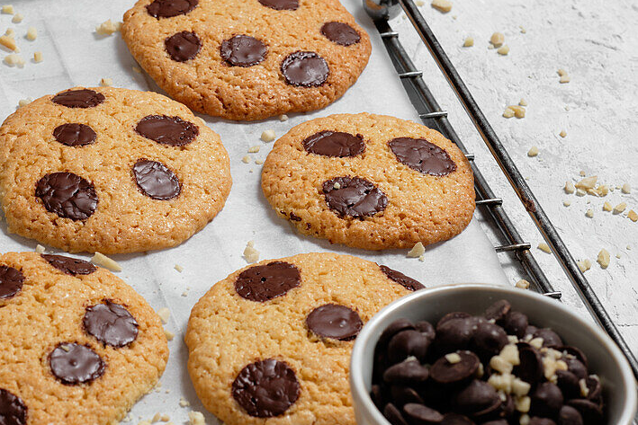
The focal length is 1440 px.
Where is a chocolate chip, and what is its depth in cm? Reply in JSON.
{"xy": [265, 388], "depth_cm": 46.3}
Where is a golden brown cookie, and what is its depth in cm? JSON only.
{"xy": [40, 349], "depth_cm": 47.1}
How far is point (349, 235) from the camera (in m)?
0.521
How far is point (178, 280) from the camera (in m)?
0.513
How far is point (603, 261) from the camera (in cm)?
55.4
